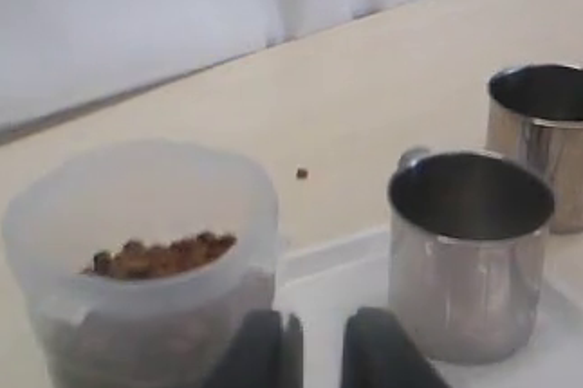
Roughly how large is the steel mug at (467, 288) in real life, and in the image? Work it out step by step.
Actual size ~ 11.0 cm
Edges: (465, 363), (472, 151)
Size in pixels = sqrt((472 - 465)**2 + (363 - 151)**2) = 212 px
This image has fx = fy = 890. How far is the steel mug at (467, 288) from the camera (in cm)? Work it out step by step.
Depth = focal length * actual size / size in pixels = 890 * 11.0 / 212 = 46.2 cm
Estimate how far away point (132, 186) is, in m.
0.292
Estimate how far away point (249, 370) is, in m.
0.096
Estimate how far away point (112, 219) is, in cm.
27.7
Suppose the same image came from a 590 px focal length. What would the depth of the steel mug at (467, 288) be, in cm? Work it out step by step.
Depth = focal length * actual size / size in pixels = 590 * 11.0 / 212 = 30.6 cm
